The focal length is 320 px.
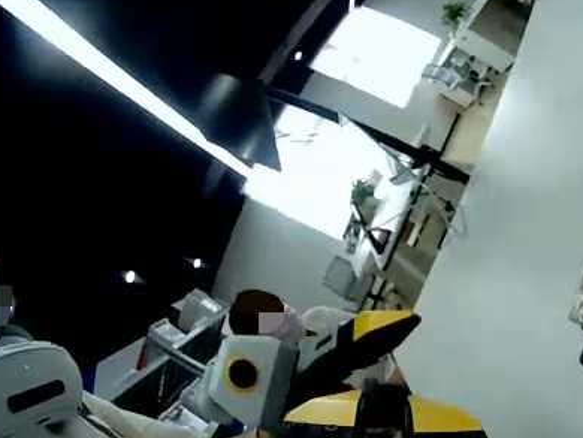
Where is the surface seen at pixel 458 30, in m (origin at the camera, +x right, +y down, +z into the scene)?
(2.007, -2.607, 3.253)

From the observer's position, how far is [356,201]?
3443mm

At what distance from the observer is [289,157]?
4.701 meters

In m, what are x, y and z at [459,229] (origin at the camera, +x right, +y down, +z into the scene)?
(0.349, 0.019, 0.594)

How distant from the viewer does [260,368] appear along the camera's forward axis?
22.9 cm

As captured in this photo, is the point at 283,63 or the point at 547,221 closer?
the point at 547,221

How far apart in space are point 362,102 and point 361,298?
2943 mm

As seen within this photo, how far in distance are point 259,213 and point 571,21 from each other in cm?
461.4

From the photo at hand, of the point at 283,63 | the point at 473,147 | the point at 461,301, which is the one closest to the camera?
the point at 461,301

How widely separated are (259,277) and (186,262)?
1.174m

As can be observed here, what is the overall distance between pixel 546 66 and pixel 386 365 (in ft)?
3.264

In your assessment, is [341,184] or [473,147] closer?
[473,147]

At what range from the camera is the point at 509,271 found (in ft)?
1.113

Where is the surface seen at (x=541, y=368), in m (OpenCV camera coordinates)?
(0.223, 0.140, 0.199)

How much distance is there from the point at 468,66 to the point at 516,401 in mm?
4816

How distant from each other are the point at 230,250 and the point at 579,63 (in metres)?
4.928

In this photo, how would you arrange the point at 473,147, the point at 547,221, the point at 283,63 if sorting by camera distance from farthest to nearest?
1. the point at 283,63
2. the point at 473,147
3. the point at 547,221

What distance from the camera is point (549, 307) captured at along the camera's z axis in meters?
0.228

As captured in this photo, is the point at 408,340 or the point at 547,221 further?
the point at 408,340

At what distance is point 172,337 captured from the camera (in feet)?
8.030

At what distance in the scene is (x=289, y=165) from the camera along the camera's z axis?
4.705 m

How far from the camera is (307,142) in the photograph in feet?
15.105

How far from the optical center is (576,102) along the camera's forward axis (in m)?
0.297
